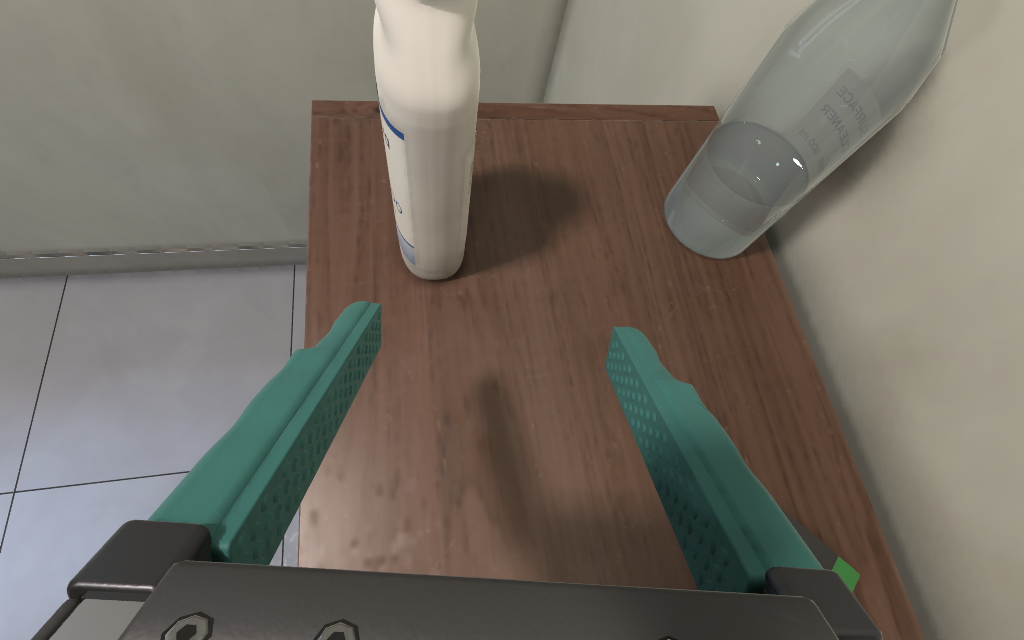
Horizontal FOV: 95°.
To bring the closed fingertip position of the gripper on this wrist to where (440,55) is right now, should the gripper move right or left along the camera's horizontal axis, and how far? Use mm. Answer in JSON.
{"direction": "left", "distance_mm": 21}

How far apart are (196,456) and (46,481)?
1.062 feet

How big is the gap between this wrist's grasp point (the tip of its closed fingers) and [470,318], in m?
0.140

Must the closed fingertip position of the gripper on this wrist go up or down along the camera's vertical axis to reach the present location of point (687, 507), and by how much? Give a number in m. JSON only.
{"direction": "down", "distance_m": 0.034}

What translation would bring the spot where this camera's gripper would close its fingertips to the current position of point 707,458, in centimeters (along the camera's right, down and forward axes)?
(4.8, 2.4, -6.6)

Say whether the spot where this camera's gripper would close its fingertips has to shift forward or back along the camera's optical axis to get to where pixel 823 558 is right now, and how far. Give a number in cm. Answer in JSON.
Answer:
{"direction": "forward", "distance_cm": 8.6}

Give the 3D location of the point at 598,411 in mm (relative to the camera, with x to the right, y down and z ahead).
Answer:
(54, 57, 294)

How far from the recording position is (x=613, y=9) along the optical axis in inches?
24.95

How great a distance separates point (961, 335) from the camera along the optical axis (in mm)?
250

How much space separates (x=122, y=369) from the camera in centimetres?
124.7

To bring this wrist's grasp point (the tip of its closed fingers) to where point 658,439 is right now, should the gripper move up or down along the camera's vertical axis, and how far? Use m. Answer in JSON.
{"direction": "down", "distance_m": 0.024}

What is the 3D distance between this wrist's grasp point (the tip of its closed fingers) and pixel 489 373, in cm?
12.8

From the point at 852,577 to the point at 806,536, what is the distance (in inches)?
1.14

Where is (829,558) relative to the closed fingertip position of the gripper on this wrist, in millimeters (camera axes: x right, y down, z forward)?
(177, 123, 86)

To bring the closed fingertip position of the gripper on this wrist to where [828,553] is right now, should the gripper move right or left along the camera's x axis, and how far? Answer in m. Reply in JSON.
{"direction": "right", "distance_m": 0.177}

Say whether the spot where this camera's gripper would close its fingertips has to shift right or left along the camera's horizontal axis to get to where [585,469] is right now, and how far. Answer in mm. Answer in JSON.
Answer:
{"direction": "right", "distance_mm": 49}

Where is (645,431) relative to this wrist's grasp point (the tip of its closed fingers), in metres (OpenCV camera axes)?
(0.041, 0.024, -0.041)

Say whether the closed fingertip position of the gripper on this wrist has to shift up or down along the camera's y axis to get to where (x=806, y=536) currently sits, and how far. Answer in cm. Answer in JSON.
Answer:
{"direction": "down", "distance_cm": 11.3}

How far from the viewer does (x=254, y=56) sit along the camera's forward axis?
820 mm
